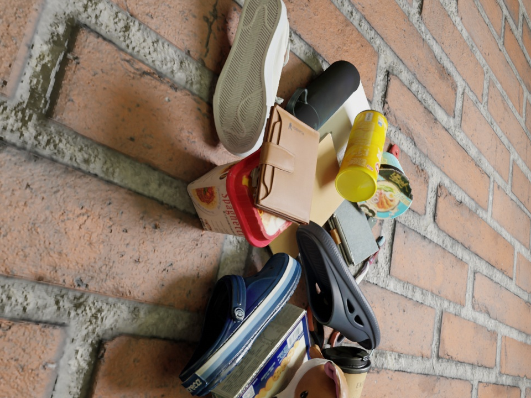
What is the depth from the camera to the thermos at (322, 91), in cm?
86.5
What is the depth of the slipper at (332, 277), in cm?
86.0
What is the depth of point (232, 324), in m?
0.658
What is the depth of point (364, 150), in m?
0.896
